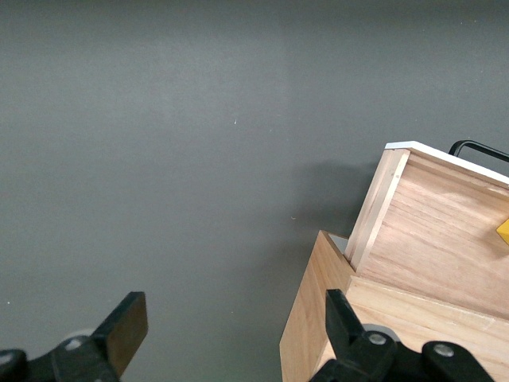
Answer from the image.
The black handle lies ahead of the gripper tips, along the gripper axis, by 24.9 cm.
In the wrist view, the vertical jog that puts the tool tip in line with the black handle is 10.6 cm up.
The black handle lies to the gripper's right.
